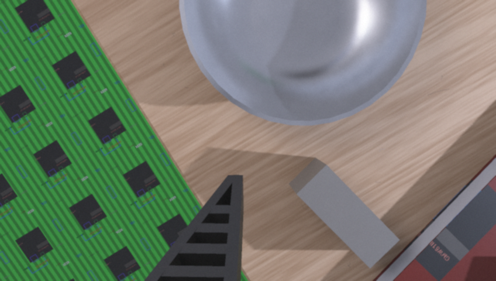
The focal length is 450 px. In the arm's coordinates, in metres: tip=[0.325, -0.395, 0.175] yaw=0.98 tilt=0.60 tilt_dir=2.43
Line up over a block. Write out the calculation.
Block: pixel (343, 212)
Spot straight below the gripper: (292, 141)
Gap right in the image: about 0.029 m
Gap up in the image: about -0.043 m
Image right, in the arm's axes = (cos(yaw), sin(yaw)) = (cos(0.98), sin(0.98)) = (0.557, 0.830)
Image up, in the arm's axes = (-sin(yaw), cos(yaw)) = (-0.830, 0.557)
Move = gap right * image right + gap up * image up = 0.029 * (0.557, 0.830) + (-0.043) * (-0.830, 0.557) = (0.052, 0.000) m
Goal = tip + move = (0.325, -0.395) + (0.052, 0.000) = (0.377, -0.395) m
Distance to move = sqrt(0.052^2 + 0.000^2) = 0.052 m
Lined up already (within 0.02 m)? 0.052 >= 0.02, so no
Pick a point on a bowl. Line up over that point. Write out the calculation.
Bowl: pixel (303, 52)
Spot straight below the gripper: (292, 141)
Gap right in the image: about 0.007 m
Gap up in the image: about 0.063 m
Image right, in the arm's axes = (cos(yaw), sin(yaw)) = (cos(0.98), sin(0.98)) = (0.557, 0.830)
Image up, in the arm's axes = (-sin(yaw), cos(yaw)) = (-0.830, 0.557)
Move = gap right * image right + gap up * image up = 0.007 * (0.557, 0.830) + 0.063 * (-0.830, 0.557) = (-0.048, 0.041) m
Goal = tip + move = (0.325, -0.395) + (-0.048, 0.041) = (0.277, -0.354) m
Distance to move = sqrt((-0.048)^2 + 0.041^2) = 0.063 m
Lined up already (within 0.02 m)? 0.063 >= 0.02, so no
